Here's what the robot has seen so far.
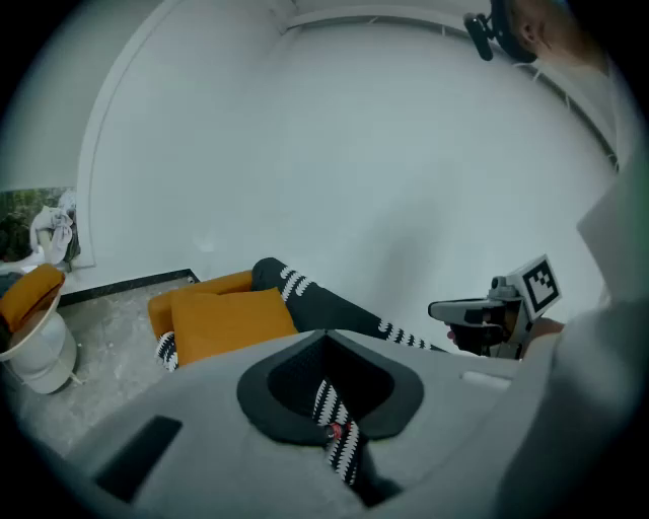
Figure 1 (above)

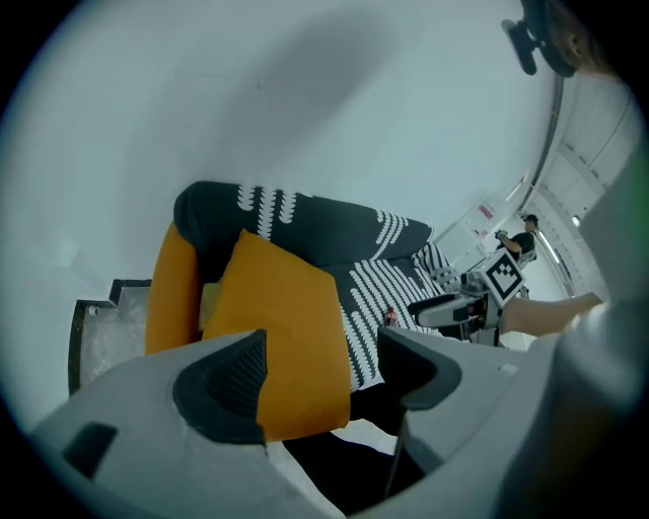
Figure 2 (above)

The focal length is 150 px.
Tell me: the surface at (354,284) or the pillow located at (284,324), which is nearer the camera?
The pillow located at (284,324).

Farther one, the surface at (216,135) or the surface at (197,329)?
The surface at (197,329).

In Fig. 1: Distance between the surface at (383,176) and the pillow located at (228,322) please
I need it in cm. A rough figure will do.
About 91 centimetres.

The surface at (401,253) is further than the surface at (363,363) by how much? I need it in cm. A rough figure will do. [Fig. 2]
About 54 centimetres.

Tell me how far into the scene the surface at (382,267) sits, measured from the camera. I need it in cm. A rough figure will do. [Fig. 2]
About 94 centimetres.

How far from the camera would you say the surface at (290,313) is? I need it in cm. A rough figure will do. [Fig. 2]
About 36 centimetres.

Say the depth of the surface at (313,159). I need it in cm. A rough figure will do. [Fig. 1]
About 76 centimetres.

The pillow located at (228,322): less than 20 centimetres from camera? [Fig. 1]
No.

